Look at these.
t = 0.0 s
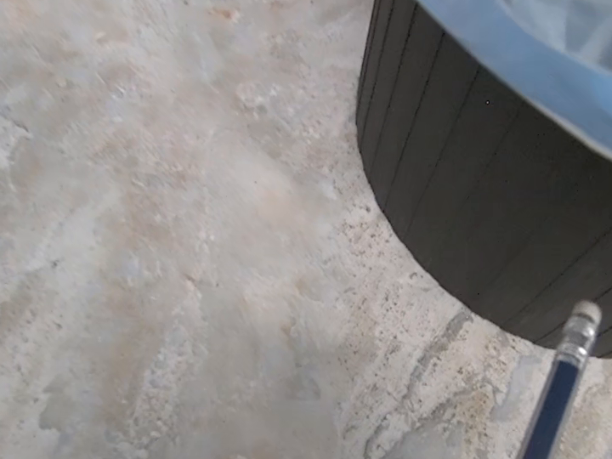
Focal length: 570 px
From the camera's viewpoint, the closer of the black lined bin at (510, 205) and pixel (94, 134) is the black lined bin at (510, 205).
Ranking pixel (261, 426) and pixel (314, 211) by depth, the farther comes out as pixel (314, 211).
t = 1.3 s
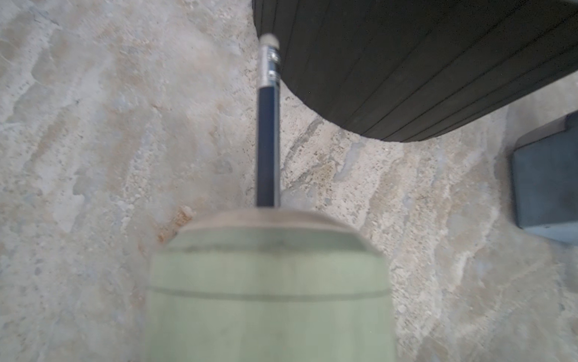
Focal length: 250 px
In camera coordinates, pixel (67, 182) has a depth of 0.114 m.
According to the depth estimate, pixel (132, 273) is 0.111 m from the camera.
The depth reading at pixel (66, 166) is 0.115 m.
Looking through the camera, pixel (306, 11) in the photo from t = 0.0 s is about 0.273 m away.
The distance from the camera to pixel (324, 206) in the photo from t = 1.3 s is 0.144 m.
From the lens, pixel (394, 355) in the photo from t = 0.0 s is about 0.190 m away.
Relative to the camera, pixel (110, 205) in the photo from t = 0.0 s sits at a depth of 0.205 m.
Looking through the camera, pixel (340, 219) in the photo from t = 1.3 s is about 0.145 m away.
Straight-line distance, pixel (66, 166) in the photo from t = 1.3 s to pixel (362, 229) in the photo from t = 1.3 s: 0.159 m.
